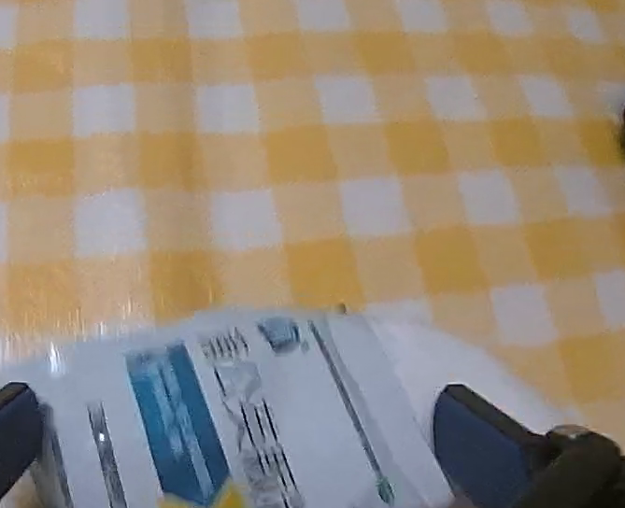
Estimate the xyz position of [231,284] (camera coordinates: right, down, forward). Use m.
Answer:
(-0.022, 0.008, 0.186)

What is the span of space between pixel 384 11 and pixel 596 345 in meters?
0.137

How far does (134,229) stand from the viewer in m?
0.187

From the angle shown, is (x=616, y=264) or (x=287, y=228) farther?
(x=616, y=264)

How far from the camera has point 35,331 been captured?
0.551ft

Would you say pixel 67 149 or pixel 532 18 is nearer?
pixel 67 149

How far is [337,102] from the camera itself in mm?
220

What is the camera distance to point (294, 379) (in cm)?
16.1

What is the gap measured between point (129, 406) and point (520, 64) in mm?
186

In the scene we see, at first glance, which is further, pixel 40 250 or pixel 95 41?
pixel 95 41

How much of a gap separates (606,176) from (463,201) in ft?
0.206

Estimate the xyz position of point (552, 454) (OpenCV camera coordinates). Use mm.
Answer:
(39, 32, 105)

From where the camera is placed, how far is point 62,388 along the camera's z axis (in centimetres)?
15.2

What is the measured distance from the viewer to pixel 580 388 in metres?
0.196

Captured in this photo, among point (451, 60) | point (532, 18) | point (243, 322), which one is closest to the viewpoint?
point (243, 322)

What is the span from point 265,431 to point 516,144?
0.442 feet

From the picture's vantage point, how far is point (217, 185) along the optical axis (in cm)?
19.9

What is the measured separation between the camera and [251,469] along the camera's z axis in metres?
0.147

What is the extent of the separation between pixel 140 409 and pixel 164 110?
96 millimetres

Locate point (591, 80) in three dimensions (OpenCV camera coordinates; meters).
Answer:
(0.111, -0.067, 0.253)

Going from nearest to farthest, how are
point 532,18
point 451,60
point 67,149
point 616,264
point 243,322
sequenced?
point 243,322, point 67,149, point 616,264, point 451,60, point 532,18

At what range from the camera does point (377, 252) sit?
0.200 metres

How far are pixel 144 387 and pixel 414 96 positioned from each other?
5.23 inches
